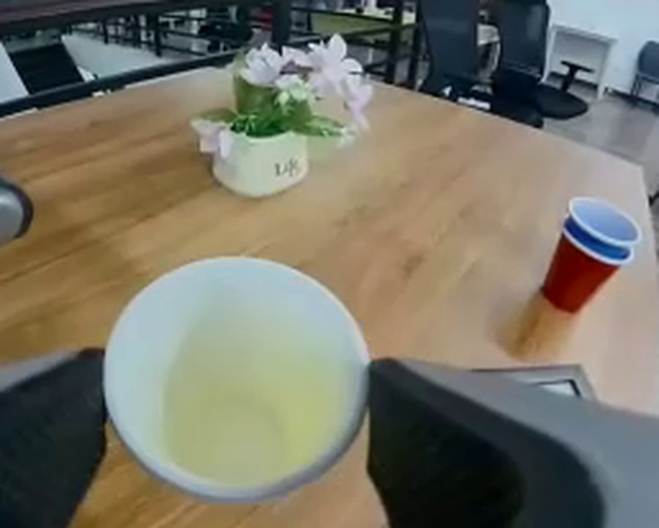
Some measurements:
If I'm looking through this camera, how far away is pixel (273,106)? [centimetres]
About 39.6 cm.
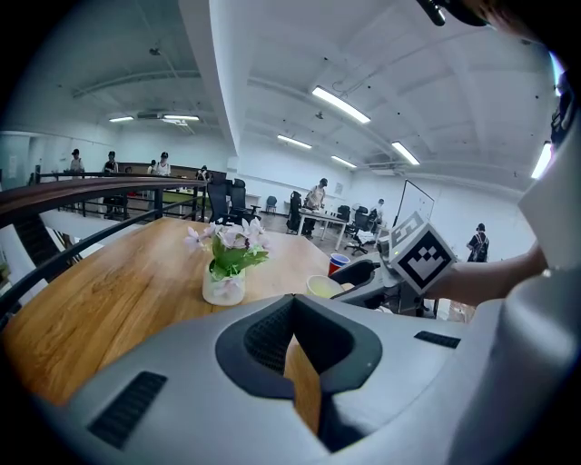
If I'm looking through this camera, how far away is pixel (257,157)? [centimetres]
About 515.2 cm.
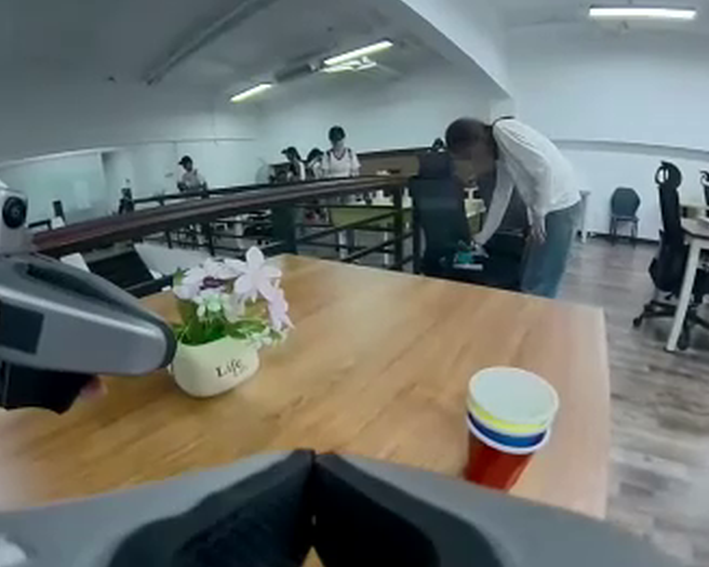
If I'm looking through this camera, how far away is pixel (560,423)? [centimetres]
About 35.4 cm.
